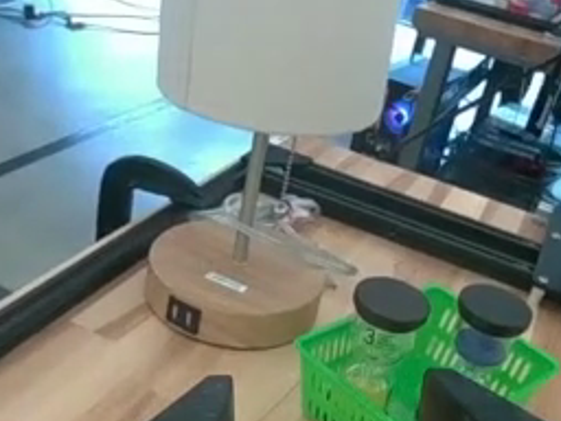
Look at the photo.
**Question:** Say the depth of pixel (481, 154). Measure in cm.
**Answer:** 302.9

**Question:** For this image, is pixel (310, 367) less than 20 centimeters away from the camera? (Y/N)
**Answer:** N

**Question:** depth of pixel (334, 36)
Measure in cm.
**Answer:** 43.1

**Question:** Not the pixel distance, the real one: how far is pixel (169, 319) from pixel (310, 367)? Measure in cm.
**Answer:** 13.1

